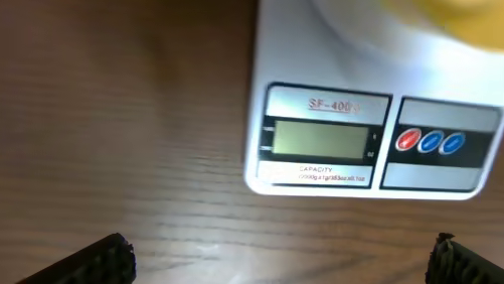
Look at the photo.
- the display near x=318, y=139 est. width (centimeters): 1.7
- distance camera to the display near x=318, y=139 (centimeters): 17.4
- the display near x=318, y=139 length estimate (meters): 0.051
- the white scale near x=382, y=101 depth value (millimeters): 173
